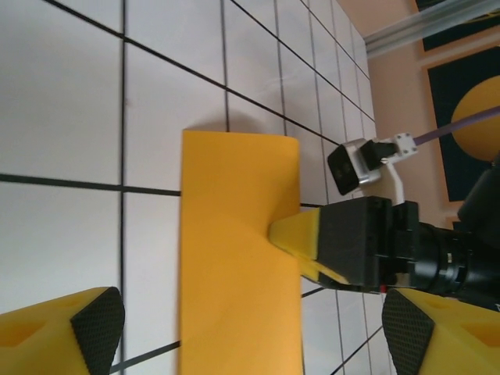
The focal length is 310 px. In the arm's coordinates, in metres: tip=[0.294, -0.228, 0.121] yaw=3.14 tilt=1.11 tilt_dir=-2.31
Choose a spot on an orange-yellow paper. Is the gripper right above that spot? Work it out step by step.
Orange-yellow paper: at (240, 283)
Spot straight below the gripper: (78, 289)
Offset right in the picture ≈ 0.097 m
Offset up in the picture ≈ 0.001 m
Picture right, in the arm's axes = (cos(yaw), sin(yaw)) = (cos(3.14), sin(3.14)) = (-1.000, 0.002)
Picture up, in the arm's axes = (-sin(yaw), cos(yaw)) = (-0.002, -1.000)
Move = offset right * picture right + offset up * picture up = 0.097 * (-1.000, 0.002) + 0.001 * (-0.002, -1.000) = (-0.097, -0.001) m
Target = tip + move = (0.294, -0.228) + (-0.097, -0.001) = (0.197, -0.229) m
Distance to move = sqrt((-0.097)^2 + (-0.001)^2) = 0.097 m
Lined up (within 0.02 m)? 0.097 >= 0.02, so no
